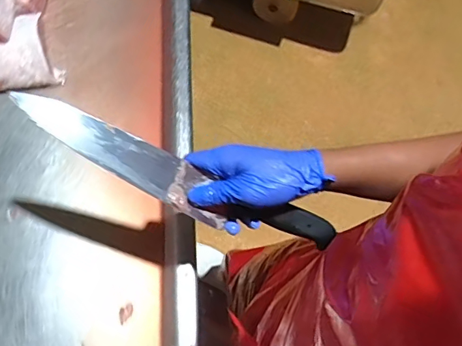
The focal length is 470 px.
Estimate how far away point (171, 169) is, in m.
0.475
